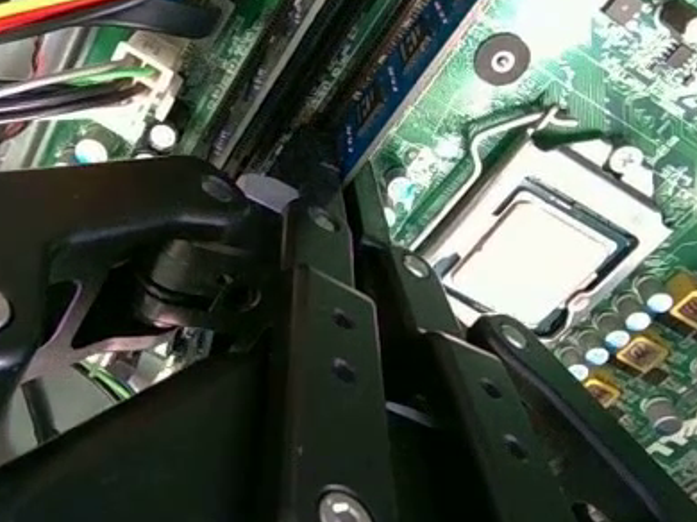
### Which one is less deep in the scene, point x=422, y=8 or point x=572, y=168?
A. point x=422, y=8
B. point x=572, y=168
A. point x=422, y=8

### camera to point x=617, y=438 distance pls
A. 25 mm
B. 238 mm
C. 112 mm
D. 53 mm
C. 112 mm

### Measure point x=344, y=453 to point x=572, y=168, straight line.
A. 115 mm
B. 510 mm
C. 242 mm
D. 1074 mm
A. 115 mm

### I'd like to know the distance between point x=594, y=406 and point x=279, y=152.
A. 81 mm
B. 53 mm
A. 81 mm

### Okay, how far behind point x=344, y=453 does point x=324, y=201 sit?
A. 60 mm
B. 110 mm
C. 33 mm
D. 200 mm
A. 60 mm

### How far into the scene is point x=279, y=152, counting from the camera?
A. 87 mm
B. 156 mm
B. 156 mm

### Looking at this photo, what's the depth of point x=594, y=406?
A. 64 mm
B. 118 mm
B. 118 mm

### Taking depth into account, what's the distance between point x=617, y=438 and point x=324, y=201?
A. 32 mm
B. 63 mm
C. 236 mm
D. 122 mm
B. 63 mm

